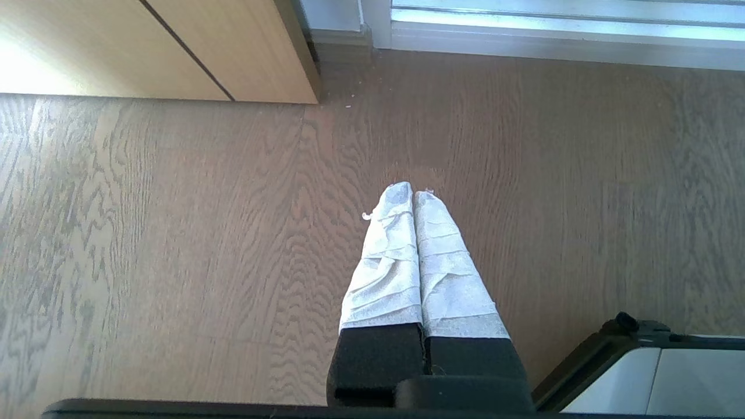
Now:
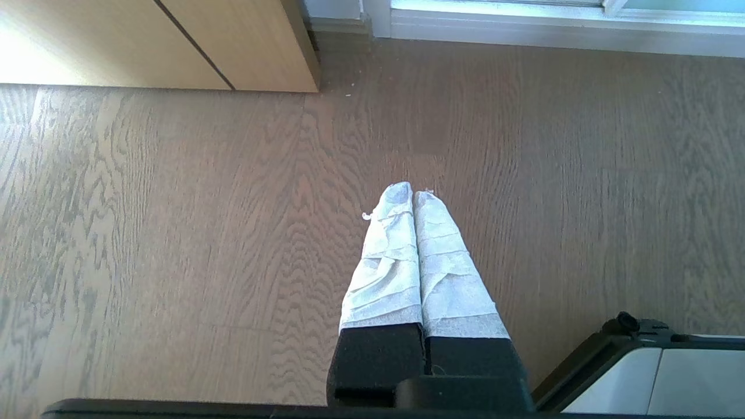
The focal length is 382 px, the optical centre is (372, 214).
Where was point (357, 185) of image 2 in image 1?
[357, 198]
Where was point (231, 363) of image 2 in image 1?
[229, 376]
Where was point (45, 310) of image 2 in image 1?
[42, 322]
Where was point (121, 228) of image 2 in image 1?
[119, 239]
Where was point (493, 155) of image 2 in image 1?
[493, 168]
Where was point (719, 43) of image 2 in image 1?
[719, 56]
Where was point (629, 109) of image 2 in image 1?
[629, 122]
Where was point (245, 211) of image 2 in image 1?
[244, 223]
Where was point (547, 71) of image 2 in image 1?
[547, 83]
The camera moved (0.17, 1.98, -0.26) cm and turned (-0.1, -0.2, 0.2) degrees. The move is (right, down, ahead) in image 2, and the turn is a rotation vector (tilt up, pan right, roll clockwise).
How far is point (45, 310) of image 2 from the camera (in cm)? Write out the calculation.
Same point in image 1: (42, 322)
Lens distortion: small
Corrected for the turn = (42, 322) rotated by (0.1, 0.2, -0.2) degrees = (45, 322)
Shift in y = 322 - 310 = 12 px
Pixels from centre = 322 - 214 = 108 px
Depth = (focal length × move down - pixels from centre × move ahead) / shift = (382 × 1.98 - 108 × (-0.26)) / 12 = (756.36 - (-28.08)) / 12 = 784.44 / 12 = 65.4 cm
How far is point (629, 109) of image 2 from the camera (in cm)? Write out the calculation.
Same point in image 1: (629, 122)
Lens distortion: small
Corrected for the turn = (629, 122) rotated by (0.1, 0.2, -0.2) degrees = (631, 120)
Shift in y = 120 - 109 = 11 px
Pixels from centre = 120 - 214 = -94 px
Depth = (focal length × move down - pixels from centre × move ahead) / shift = (382 × 1.98 - (-94) × (-0.26)) / 11 = (756.36 - 24.44) / 11 = 731.92 / 11 = 66.5 cm
